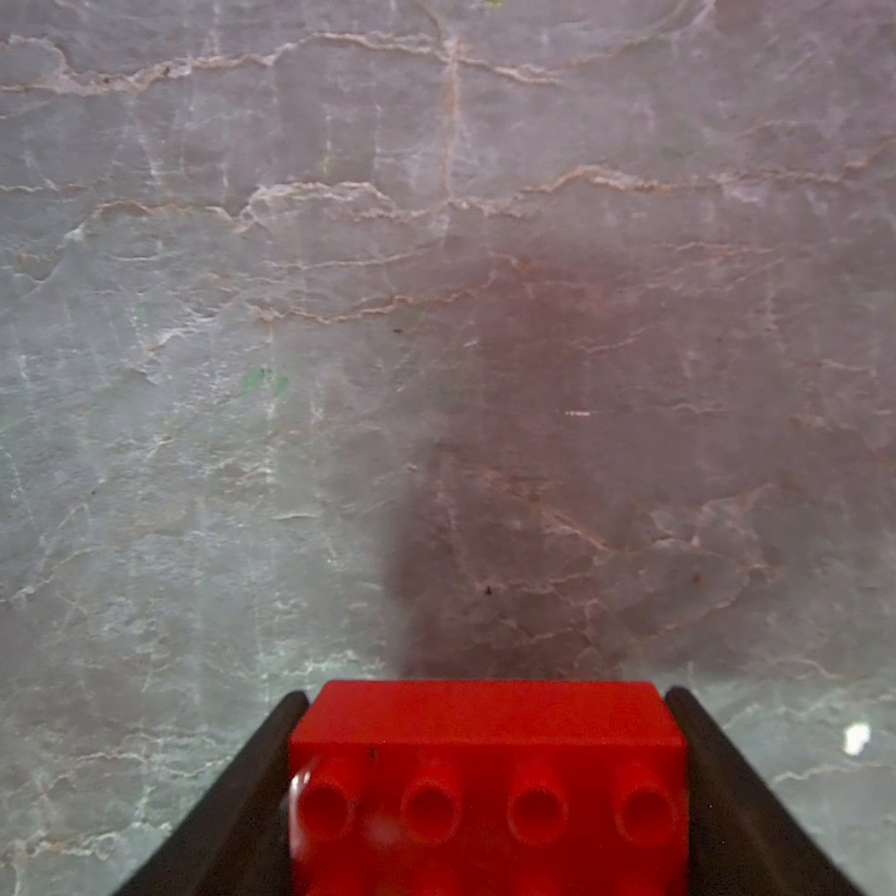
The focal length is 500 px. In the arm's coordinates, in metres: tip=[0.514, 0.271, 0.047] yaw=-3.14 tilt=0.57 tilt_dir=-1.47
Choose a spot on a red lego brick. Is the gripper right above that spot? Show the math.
Red lego brick: pixel (464, 788)
Where the gripper would land: (491, 725)
Error right in the image ≈ -0.003 m
Error up in the image ≈ 0.001 m
Image right, in the arm's axes = (cos(yaw), sin(yaw)) = (cos(-3.14), sin(-3.14)) = (-1.000, -0.002)
Image up, in the arm's axes = (-sin(yaw), cos(yaw)) = (0.002, -1.000)
Move = error right * image right + error up * image up = -0.003 * (-1.000, -0.002) + 0.001 * (0.002, -1.000) = (0.003, -0.001) m
Goal = tip + move = (0.514, 0.271) + (0.003, -0.001) = (0.517, 0.270) m
Length of the move = sqrt(0.003^2 + (-0.001)^2) = 0.003 m
Lined up (within 0.02 m)? 0.003 < 0.02, so yes
